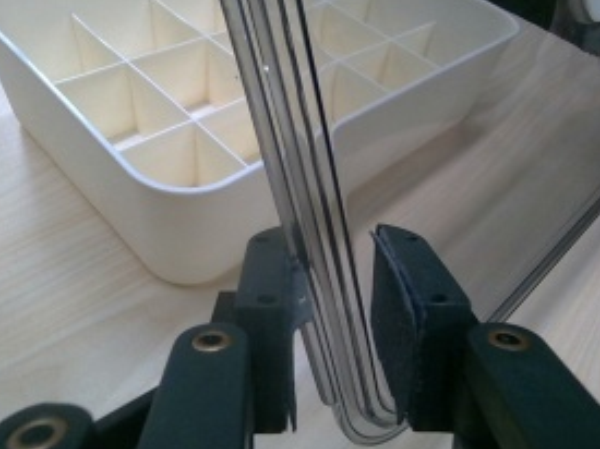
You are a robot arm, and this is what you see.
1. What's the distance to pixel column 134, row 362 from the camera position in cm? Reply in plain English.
Looks like 20.8 centimetres.
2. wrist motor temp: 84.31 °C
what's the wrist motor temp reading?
84.31 °C
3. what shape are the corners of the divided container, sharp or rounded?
Its corners are rounded.
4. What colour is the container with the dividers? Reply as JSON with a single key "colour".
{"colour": "cream"}
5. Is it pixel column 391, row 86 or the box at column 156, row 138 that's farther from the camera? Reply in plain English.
I think pixel column 391, row 86.
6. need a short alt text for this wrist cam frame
Gripper jaws around bent metal rods
